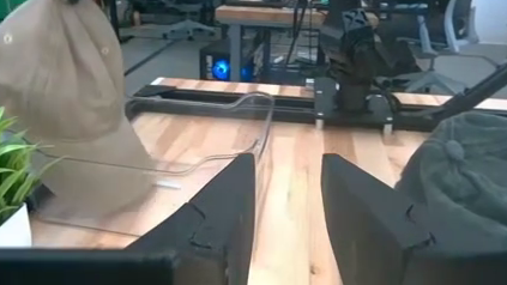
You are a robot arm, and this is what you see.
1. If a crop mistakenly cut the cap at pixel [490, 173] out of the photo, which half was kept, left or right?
left
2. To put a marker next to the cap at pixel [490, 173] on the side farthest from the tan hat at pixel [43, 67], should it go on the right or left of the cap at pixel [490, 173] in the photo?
right
